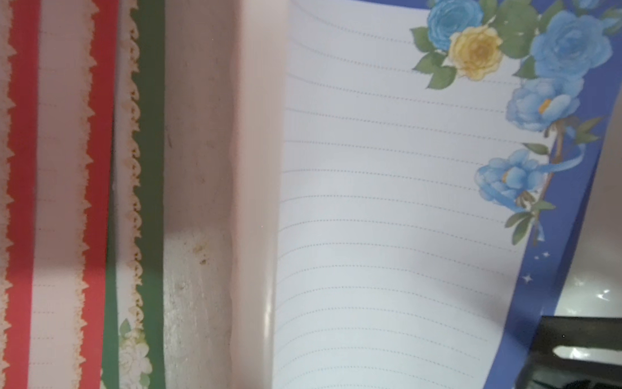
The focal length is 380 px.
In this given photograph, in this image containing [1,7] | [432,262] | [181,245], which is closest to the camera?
[1,7]

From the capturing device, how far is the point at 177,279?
0.134 m

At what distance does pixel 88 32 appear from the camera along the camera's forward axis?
4.08 inches

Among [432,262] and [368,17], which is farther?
[432,262]

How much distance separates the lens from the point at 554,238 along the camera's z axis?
20.6 cm

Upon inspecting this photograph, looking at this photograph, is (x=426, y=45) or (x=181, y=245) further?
(x=426, y=45)

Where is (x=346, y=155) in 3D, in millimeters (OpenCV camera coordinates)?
(12, -13, 150)

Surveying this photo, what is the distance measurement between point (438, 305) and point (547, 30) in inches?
4.57

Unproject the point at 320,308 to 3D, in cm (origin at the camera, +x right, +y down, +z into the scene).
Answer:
(0.3, 4.5, 16.1)

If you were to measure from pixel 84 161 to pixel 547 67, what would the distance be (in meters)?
0.184

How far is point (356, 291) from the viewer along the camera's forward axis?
0.166 meters

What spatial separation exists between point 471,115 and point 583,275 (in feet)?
0.385

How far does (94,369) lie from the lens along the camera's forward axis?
12.4cm

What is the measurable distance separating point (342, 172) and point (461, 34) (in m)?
0.067

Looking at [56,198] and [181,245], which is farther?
[181,245]

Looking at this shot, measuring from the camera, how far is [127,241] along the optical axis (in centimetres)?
12.0

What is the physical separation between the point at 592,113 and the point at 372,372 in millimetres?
147

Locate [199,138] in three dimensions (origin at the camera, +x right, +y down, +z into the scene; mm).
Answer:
(-39, -18, 127)

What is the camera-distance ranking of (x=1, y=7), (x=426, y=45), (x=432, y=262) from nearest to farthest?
(x=1, y=7)
(x=426, y=45)
(x=432, y=262)

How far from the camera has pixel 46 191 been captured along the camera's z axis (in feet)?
0.351

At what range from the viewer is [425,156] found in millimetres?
164

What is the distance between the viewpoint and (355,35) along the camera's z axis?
14.2 centimetres

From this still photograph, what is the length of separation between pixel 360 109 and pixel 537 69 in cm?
8.0
